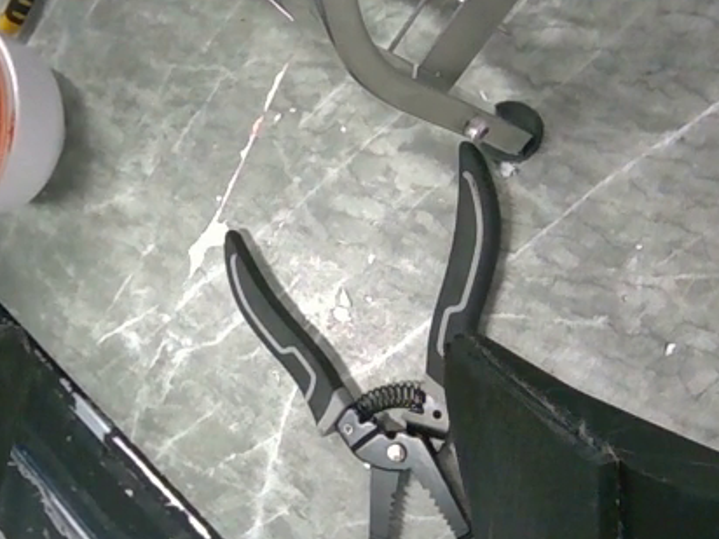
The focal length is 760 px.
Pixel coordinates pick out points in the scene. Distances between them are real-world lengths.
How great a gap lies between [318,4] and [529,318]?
0.179 meters

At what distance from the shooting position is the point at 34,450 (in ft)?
1.454

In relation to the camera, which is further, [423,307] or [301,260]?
[301,260]

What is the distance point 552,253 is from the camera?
295mm

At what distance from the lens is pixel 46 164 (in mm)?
396

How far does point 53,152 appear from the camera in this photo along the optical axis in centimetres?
39.9

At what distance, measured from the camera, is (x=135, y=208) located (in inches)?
15.70

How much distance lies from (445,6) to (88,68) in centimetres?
21.6

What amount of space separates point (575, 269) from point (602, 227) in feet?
0.059

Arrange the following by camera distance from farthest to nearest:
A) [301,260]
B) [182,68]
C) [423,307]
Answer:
[182,68]
[301,260]
[423,307]

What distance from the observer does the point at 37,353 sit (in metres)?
0.441

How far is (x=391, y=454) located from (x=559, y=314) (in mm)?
89

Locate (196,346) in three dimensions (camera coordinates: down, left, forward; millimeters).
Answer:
(39, 84, 381)

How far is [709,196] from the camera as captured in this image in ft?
0.886

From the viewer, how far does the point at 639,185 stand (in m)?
0.280

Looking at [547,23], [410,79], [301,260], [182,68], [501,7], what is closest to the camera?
[410,79]

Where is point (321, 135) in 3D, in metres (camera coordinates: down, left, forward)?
(-0.061, 0.018, 0.342)

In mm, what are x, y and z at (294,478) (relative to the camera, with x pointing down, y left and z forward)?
(97, 32, 354)

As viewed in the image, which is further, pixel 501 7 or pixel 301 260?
pixel 301 260

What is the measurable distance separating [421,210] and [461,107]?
0.087 metres

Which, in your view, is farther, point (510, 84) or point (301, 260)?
point (301, 260)

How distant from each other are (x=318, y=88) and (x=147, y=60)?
0.364ft

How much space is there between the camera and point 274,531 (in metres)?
0.361
